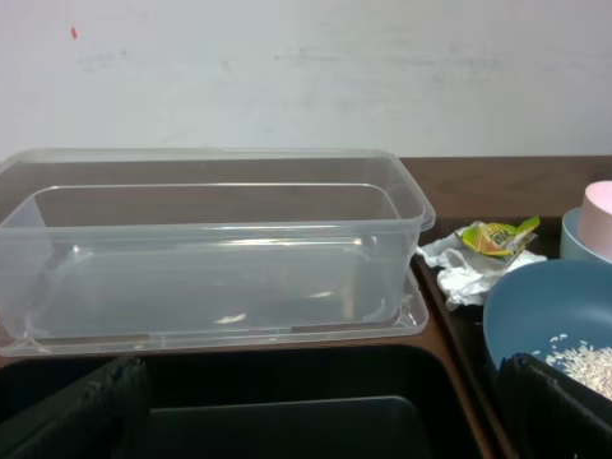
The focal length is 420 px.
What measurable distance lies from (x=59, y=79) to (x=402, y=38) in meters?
0.437

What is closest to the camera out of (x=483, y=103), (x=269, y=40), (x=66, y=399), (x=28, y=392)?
(x=66, y=399)

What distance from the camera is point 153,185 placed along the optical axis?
14.51 inches

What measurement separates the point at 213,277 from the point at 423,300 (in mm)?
179

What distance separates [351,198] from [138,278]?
7.70 inches

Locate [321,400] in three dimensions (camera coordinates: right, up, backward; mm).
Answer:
(11, -112, -270)

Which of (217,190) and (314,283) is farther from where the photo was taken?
(217,190)

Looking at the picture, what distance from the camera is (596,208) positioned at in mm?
320

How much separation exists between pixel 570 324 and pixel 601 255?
64 millimetres

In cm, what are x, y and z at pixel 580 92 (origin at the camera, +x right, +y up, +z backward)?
(40.9, 20.4, -59.4)

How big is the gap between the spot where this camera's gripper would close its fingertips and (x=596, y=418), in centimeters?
5.4

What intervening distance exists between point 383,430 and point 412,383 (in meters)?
0.034

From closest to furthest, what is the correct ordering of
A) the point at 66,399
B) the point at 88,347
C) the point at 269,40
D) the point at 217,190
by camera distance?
the point at 66,399, the point at 88,347, the point at 217,190, the point at 269,40

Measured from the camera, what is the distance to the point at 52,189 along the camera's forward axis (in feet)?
1.168

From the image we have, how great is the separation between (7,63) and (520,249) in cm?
60.8

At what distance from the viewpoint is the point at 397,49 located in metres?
0.540

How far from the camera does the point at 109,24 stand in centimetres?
49.8

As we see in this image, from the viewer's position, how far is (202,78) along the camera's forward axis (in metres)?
0.536

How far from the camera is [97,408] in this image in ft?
0.260

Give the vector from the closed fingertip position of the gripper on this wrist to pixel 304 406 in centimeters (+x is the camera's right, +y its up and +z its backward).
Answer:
(-0.4, -8.0, -17.1)

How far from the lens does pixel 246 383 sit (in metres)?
0.260

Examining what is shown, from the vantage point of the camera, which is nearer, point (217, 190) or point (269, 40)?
point (217, 190)

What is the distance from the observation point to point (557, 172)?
1.946 feet

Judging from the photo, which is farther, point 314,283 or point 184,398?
point 314,283

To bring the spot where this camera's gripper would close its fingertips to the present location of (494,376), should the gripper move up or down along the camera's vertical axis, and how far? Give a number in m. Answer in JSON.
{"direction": "down", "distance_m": 0.052}

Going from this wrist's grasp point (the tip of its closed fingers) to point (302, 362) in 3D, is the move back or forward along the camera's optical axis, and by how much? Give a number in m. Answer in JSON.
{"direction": "forward", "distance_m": 0.160}

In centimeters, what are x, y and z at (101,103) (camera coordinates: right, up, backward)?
(-26.3, 16.2, -54.2)
